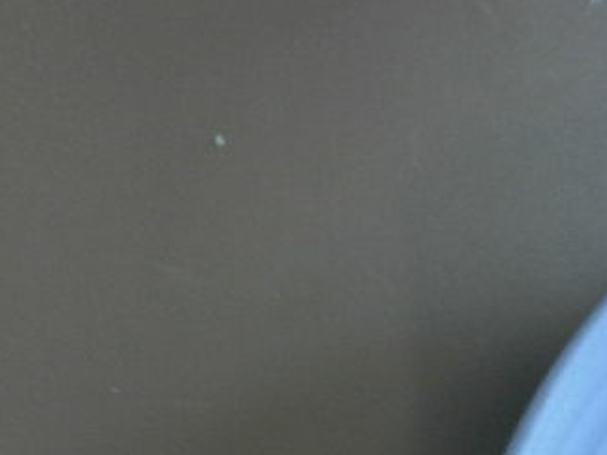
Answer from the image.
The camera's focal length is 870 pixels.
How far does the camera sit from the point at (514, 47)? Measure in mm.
202 mm
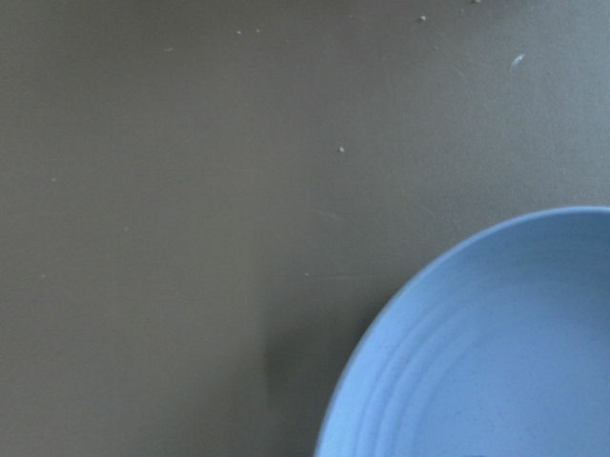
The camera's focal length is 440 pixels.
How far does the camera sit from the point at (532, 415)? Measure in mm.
191 mm
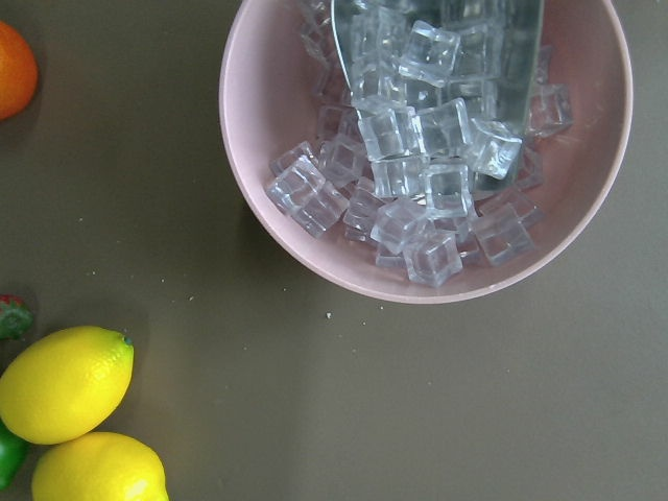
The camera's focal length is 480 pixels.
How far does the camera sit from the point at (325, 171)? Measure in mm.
275 mm
